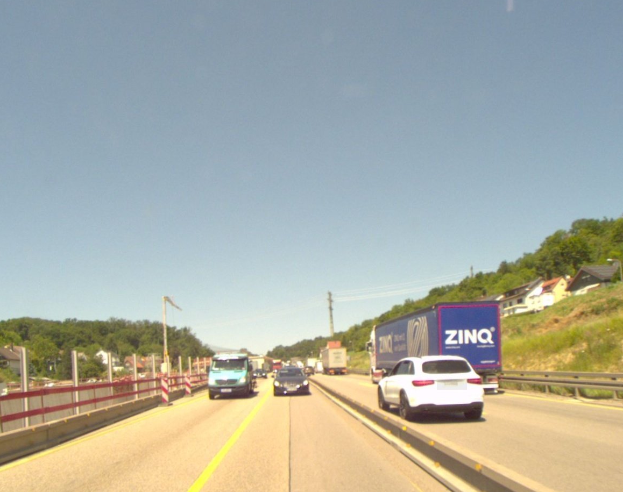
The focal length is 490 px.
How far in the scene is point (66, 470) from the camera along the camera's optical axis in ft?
24.4

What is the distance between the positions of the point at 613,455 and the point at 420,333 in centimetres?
1485

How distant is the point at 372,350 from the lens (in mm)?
34389

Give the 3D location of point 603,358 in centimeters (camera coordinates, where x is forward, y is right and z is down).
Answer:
(2327, 1369, 534)

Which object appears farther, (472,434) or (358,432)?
(358,432)

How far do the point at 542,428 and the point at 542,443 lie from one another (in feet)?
6.48

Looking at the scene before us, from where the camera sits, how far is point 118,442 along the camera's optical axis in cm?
1047

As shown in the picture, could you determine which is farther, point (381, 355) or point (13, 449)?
point (381, 355)

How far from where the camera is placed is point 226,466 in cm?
743

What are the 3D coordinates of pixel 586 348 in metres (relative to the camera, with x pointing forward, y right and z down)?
(26.19, 14.45, 5.47)

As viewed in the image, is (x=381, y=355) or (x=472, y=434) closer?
(x=472, y=434)

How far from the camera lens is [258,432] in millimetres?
11455

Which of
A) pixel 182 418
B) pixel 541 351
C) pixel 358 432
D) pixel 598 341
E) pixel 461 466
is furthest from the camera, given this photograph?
pixel 541 351

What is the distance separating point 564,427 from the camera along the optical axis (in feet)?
36.1

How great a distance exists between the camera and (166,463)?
25.8ft

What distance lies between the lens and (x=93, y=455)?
346 inches

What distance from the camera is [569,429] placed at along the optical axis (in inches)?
417

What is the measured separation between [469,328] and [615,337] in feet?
32.8

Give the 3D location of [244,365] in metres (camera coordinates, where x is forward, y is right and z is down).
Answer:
(24.91, -3.56, 6.16)

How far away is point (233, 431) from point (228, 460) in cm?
377

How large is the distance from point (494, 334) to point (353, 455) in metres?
12.4

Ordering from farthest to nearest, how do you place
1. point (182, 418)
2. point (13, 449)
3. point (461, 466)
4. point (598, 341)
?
1. point (598, 341)
2. point (182, 418)
3. point (13, 449)
4. point (461, 466)

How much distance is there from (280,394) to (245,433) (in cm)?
1471
